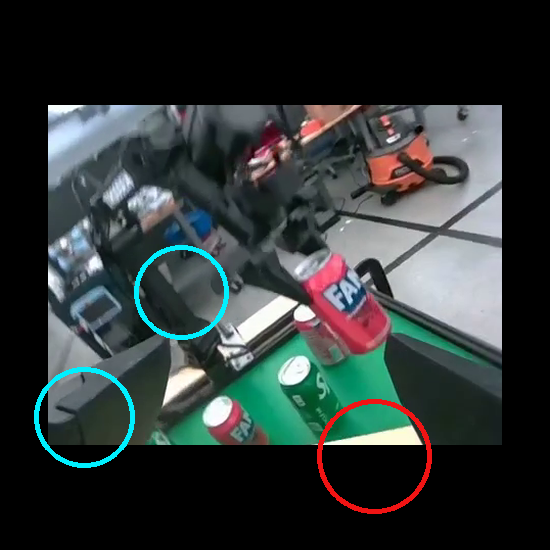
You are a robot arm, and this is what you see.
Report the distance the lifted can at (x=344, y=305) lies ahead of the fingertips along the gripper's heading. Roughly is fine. 9 inches
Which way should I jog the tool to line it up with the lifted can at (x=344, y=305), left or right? right
